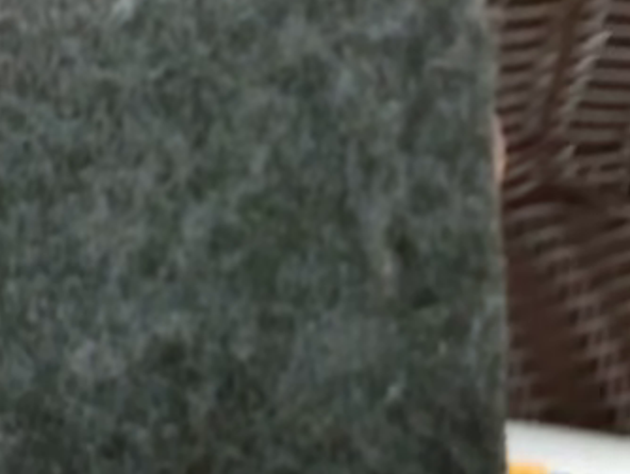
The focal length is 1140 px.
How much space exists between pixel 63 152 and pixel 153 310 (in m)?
0.01

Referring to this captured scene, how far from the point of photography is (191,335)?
3.39 inches

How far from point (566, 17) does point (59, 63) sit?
8.53 inches

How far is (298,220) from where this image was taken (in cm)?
8.6

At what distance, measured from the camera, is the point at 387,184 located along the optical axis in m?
0.09

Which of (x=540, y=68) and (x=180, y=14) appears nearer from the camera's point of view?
(x=180, y=14)

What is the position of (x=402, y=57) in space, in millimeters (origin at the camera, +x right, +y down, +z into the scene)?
(7, -13, 87)

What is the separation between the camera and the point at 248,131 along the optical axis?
3.31 inches

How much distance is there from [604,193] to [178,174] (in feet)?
0.84

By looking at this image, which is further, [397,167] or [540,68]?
[540,68]

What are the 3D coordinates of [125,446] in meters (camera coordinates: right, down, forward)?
(-0.015, 0.016, 0.087)

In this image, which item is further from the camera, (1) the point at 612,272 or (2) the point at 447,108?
(1) the point at 612,272

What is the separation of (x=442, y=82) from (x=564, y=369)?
225 mm

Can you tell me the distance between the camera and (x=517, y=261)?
31.5 centimetres

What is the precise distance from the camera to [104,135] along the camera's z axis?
0.271ft

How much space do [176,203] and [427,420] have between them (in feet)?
0.09

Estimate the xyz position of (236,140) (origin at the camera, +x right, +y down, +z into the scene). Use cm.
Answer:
(-0.6, -0.7, 8.4)

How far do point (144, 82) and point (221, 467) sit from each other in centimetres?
3.0

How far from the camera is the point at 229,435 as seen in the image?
8.8cm

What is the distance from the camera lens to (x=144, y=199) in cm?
8.4

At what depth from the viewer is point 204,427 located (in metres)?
0.09
